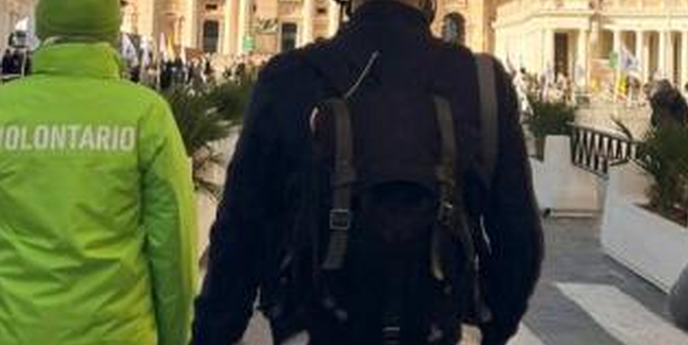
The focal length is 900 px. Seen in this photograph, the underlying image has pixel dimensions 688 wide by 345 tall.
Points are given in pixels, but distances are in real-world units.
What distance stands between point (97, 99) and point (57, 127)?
121mm

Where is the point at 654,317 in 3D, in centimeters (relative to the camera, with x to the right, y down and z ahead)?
(224, 105, 639)

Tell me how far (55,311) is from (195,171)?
5.98 m

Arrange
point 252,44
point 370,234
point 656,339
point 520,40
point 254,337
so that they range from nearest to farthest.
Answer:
point 370,234
point 254,337
point 656,339
point 252,44
point 520,40

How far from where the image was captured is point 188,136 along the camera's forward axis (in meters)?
7.90

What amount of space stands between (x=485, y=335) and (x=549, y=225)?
892 cm

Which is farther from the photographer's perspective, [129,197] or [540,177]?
[540,177]

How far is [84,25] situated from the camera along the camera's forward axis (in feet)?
8.47

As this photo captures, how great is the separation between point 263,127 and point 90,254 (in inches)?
28.6

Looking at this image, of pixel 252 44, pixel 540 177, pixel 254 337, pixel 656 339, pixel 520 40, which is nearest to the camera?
pixel 254 337

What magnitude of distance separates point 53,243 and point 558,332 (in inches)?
167

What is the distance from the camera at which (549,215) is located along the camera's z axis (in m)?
11.5

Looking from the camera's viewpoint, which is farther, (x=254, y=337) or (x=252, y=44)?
(x=252, y=44)

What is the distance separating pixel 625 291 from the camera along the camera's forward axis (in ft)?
23.8

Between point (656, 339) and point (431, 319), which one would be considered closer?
point (431, 319)

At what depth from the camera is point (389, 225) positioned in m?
1.78

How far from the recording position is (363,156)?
1.80 m

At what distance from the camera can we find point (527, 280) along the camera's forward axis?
2.05m

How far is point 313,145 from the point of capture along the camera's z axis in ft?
6.05

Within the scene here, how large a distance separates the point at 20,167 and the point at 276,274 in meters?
0.83

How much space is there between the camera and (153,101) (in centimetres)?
256

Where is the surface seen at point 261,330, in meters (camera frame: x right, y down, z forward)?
(-0.20, 0.39, 2.36)

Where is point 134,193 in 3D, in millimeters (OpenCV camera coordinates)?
(-545, 49, 2502)
